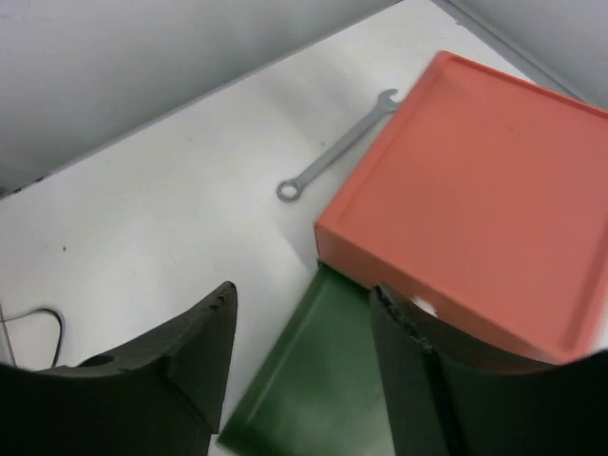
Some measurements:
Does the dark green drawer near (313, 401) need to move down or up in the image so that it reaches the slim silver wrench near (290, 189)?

Up

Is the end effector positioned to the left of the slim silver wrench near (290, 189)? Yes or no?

No

